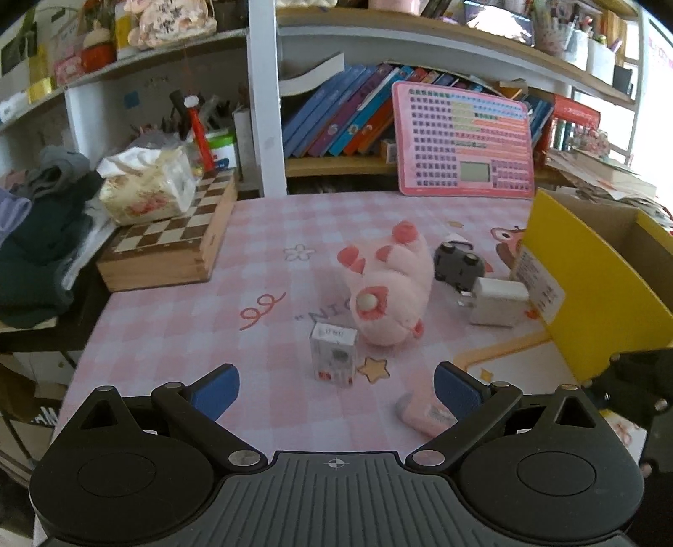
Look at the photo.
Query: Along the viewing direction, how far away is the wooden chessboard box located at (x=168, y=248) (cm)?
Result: About 31.3cm.
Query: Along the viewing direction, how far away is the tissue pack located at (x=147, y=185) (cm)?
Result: About 32.3cm.
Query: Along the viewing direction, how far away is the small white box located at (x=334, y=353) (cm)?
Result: About 21.6cm.
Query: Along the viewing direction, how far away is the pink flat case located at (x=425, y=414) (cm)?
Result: About 20.6cm.
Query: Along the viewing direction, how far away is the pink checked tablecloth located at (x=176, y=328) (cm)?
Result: About 28.7cm.
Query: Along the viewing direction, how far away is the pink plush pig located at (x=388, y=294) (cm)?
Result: About 23.8cm.
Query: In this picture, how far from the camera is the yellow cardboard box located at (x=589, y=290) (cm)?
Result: About 21.7cm.
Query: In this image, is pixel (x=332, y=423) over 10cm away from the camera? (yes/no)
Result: Yes.
